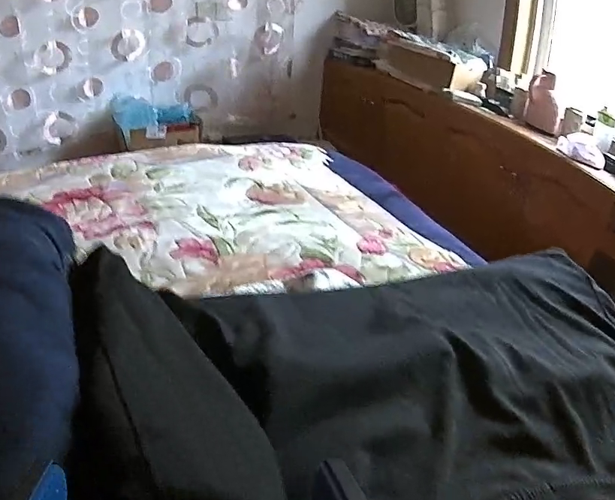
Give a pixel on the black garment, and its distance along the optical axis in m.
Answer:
(463, 390), 0.271 m

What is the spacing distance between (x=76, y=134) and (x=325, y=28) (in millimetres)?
1235

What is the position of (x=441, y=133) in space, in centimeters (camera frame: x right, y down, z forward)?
(52.0, -45.4, 169.1)

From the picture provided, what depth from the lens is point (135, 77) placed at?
5.711 ft

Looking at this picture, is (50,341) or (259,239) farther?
(259,239)

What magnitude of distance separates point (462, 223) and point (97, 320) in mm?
1644

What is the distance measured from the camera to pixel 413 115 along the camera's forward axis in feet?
5.851

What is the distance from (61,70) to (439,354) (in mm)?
1797

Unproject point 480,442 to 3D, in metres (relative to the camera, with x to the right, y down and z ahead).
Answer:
(0.104, 0.101, 0.238)

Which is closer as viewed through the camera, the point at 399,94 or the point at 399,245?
the point at 399,245

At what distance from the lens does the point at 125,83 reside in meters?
1.730

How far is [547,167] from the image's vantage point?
134.1 centimetres

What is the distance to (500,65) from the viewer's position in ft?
5.889

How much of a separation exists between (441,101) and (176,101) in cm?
107.1

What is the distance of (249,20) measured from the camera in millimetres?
1856

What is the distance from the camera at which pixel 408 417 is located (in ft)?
0.800

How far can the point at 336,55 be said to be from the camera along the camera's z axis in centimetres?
212.6

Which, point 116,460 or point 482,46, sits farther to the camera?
point 482,46
